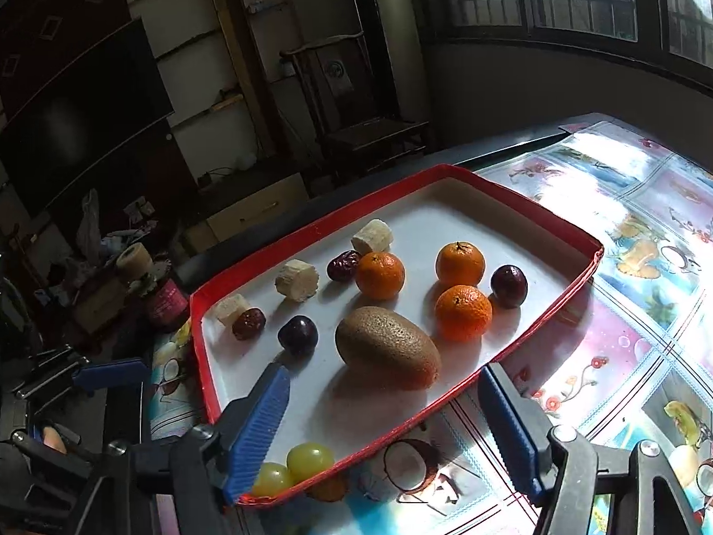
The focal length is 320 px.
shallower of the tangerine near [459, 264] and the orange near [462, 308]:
orange
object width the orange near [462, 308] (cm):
3.5
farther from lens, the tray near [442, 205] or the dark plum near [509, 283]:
tray
